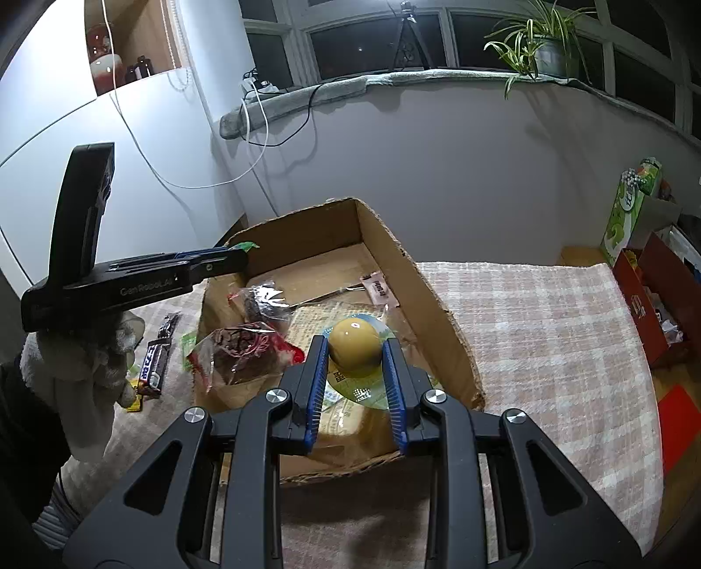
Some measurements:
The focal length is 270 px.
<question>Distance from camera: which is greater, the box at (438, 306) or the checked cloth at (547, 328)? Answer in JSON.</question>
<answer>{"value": "checked cloth"}</answer>
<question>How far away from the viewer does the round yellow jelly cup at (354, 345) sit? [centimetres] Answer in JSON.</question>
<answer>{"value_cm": 11.3}</answer>
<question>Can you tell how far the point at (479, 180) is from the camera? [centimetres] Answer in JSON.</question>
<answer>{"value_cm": 55.0}</answer>
